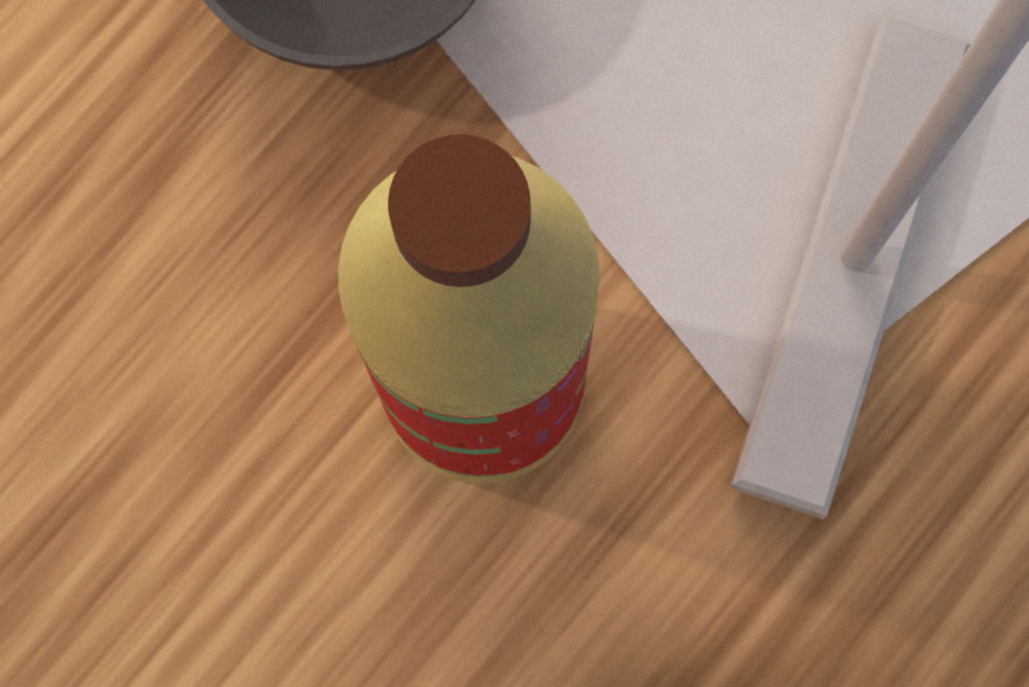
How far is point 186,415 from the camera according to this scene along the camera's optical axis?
586 mm

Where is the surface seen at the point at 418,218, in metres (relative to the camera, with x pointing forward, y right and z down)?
(0.391, -0.020, -0.026)

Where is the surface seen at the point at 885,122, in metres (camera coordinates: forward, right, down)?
(0.590, 0.117, -0.070)

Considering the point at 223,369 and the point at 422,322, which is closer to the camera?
the point at 422,322

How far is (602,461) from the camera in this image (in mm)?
582

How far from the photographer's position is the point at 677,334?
1.932ft

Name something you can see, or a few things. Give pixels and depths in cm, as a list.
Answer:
- bottle (473, 306): 41.5 cm

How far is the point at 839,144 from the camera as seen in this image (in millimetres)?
598

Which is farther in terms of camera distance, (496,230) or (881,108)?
(881,108)

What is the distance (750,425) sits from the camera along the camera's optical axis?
57.6 cm

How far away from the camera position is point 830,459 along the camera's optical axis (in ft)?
1.863

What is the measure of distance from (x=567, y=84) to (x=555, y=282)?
19.1 cm

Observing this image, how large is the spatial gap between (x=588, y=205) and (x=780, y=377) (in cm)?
8.3

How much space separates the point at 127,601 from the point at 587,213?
0.188 metres

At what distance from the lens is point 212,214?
0.600 meters

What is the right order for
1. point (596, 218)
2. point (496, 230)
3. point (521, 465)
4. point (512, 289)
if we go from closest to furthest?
1. point (496, 230)
2. point (512, 289)
3. point (521, 465)
4. point (596, 218)

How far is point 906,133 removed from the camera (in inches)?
23.21

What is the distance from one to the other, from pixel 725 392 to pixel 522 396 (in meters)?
0.147
